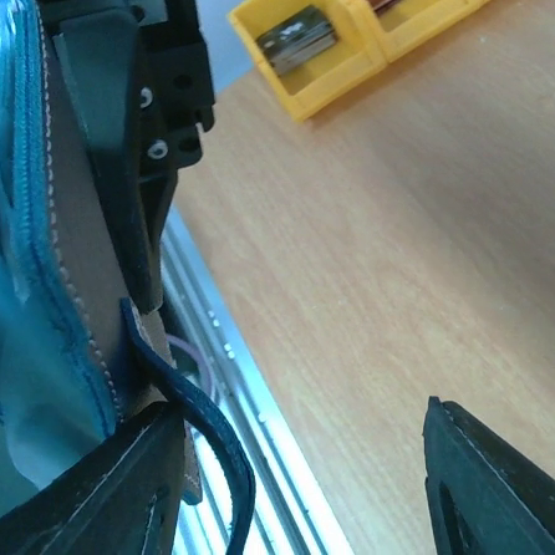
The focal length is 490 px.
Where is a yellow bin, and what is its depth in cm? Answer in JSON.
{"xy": [344, 66], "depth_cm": 52.9}
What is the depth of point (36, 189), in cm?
6.3
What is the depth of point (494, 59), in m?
0.52
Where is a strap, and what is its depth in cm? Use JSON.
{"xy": [199, 411], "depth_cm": 9.0}
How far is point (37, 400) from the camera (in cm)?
7.1
